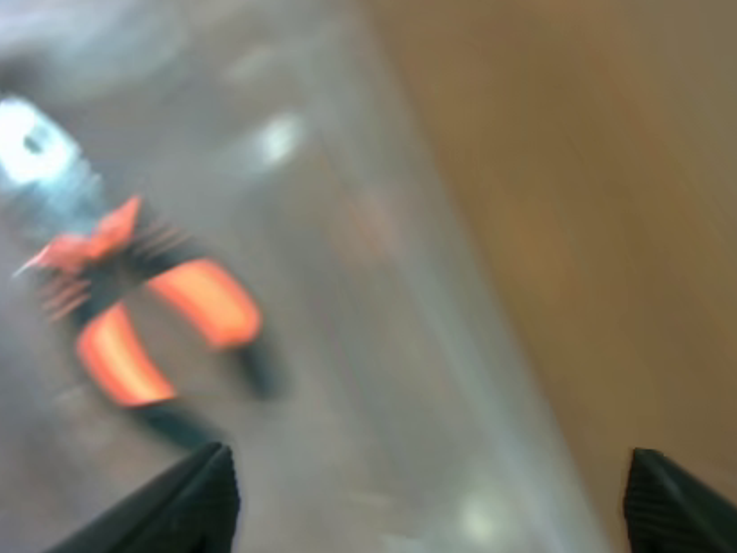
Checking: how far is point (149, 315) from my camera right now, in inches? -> 9.6 in.
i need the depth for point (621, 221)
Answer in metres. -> 0.378 m.
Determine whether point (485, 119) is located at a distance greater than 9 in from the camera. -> Yes.
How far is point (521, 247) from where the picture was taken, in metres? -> 0.335 m.
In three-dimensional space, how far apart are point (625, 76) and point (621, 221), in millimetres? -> 104 mm.
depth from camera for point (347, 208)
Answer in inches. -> 11.4 in.
